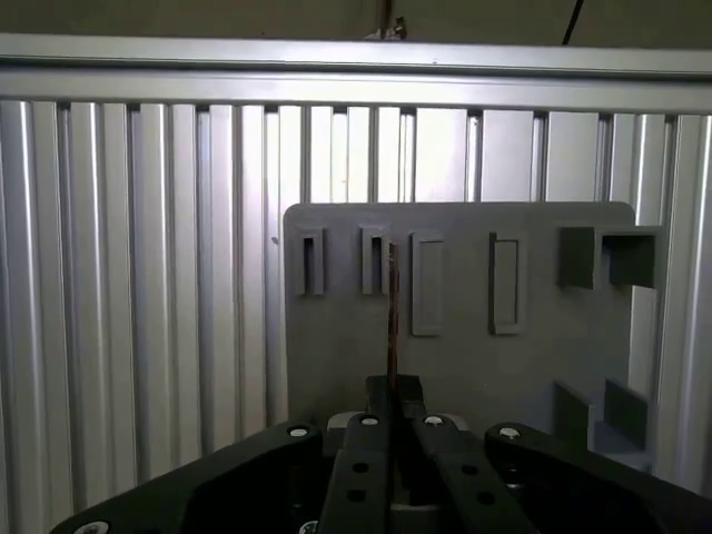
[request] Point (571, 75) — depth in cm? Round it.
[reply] approximately 26 cm
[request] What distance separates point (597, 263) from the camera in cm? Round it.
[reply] approximately 22 cm
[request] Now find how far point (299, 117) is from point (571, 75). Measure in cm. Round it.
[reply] approximately 16 cm
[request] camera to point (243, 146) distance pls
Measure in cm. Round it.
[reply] approximately 25 cm
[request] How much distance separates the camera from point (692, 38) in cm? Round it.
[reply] approximately 28 cm
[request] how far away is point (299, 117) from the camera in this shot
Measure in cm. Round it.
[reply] approximately 25 cm
